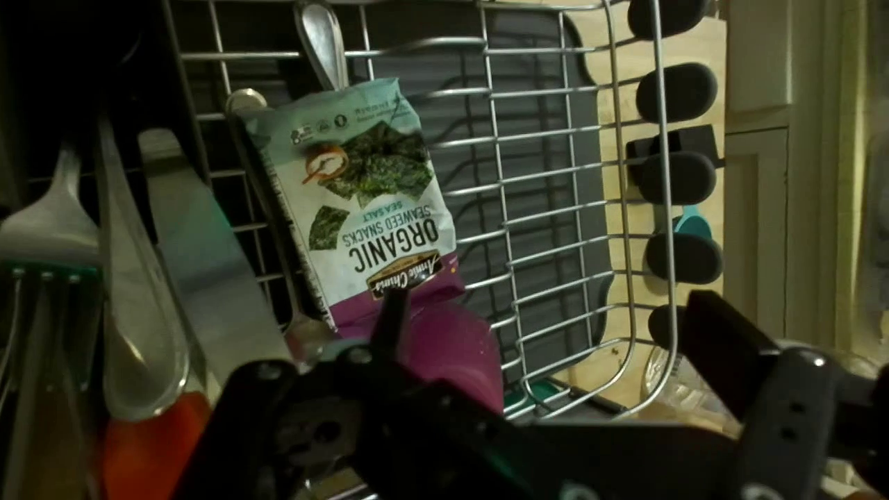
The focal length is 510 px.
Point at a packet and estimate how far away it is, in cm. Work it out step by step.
Pixel: (337, 141)
Edge pixels: (290, 226), (435, 178)
Apparent size = √((435 − 290)² + (226 − 178)²) = 153 px
Actual size ≈ 8.1 cm
Distance from the camera = focal length × actual size / apparent size = 510 × 8.1 / 153 = 27.0 cm
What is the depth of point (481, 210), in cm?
39.5
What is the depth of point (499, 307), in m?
0.411
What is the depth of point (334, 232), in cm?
26.8
